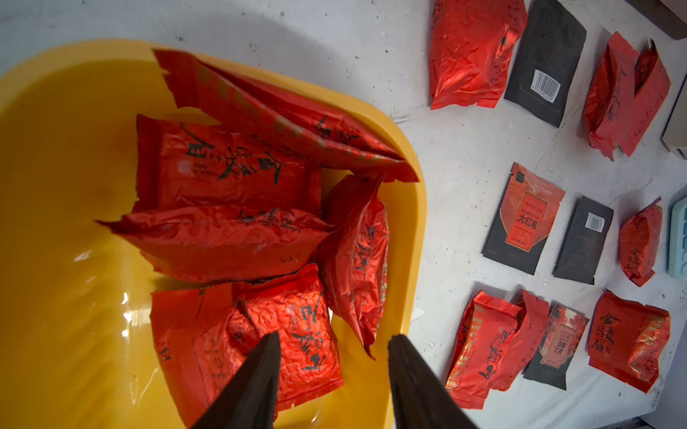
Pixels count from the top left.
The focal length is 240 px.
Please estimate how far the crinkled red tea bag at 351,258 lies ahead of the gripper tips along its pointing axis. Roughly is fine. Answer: 4 centimetres.
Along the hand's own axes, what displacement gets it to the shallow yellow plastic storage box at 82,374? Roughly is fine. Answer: Left 13 centimetres, down 4 centimetres, forward 1 centimetre.
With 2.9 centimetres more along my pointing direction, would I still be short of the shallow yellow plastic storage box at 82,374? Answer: No.
